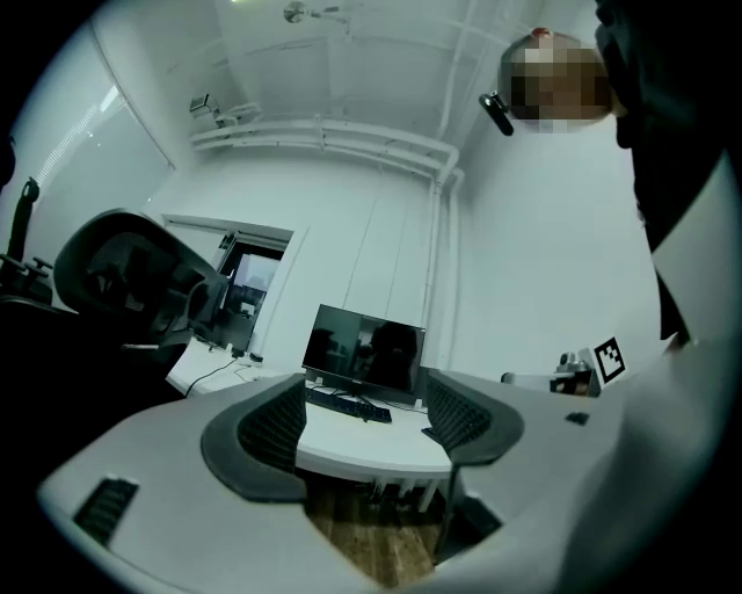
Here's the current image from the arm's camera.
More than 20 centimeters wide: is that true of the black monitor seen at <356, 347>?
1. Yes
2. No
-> 1
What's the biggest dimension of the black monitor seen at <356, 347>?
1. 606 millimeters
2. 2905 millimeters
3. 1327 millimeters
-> 1
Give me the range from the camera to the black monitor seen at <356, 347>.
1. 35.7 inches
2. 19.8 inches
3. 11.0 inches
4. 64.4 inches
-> 1
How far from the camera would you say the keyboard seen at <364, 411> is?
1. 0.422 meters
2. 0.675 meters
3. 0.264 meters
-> 2
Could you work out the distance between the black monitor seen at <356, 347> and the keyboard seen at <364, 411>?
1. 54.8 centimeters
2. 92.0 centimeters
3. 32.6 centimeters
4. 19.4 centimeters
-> 3
